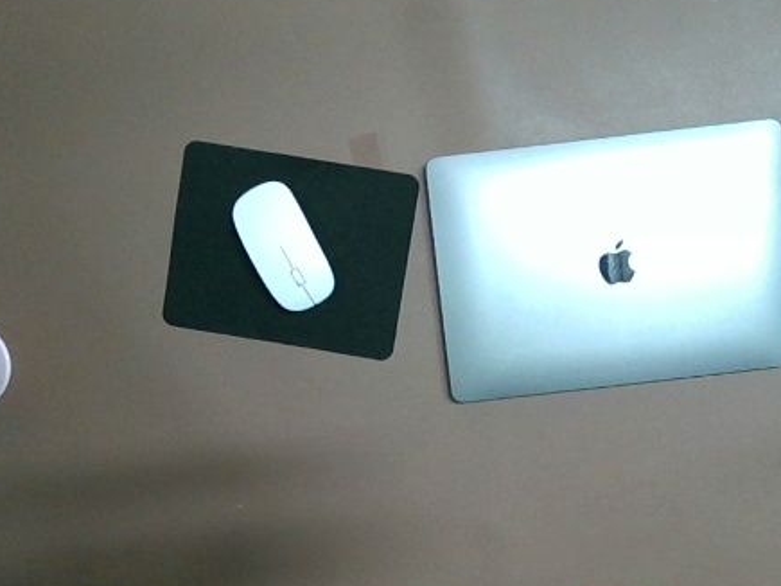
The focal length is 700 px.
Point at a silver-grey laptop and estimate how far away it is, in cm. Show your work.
Location: (611, 261)
Endpoints: (602, 140), (629, 381)
Apparent size = sqrt((629 - 602)^2 + (381 - 140)^2) = 243 px
True size ≈ 20.7 cm
Depth = focal length * true size / apparent size = 700 * 20.7 / 243 = 59.6 cm
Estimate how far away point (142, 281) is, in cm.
61.2
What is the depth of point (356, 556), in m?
0.629
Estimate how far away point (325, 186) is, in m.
0.600
